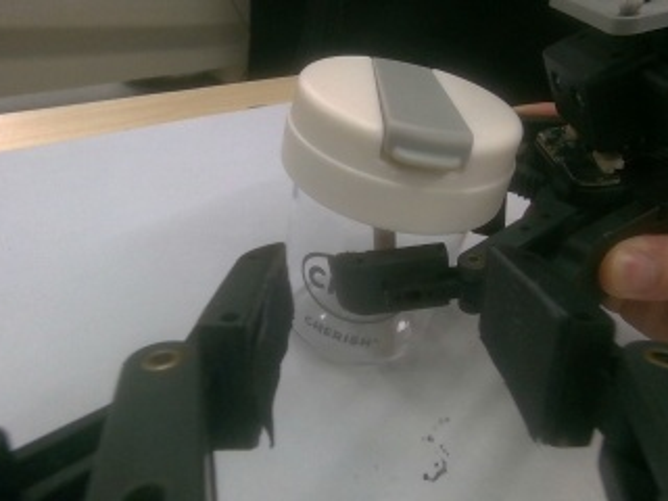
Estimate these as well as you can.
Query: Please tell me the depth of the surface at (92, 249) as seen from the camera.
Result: 23.2cm.
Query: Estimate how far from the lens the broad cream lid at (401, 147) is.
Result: 12.8cm.
